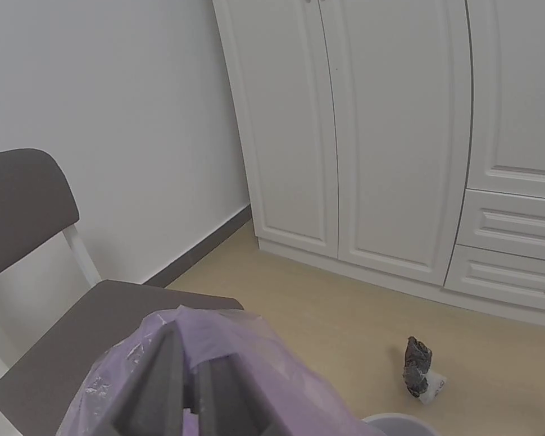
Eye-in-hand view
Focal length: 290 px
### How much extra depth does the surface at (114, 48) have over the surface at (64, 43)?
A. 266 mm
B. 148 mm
B. 148 mm

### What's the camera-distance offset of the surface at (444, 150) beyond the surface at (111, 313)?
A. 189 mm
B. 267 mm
B. 267 mm

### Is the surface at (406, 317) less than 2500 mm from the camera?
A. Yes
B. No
A. Yes

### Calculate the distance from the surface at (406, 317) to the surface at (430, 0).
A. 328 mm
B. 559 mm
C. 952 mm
C. 952 mm

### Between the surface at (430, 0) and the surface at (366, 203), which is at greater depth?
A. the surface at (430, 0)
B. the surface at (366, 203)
B. the surface at (366, 203)

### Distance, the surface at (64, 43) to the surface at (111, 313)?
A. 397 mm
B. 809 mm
B. 809 mm

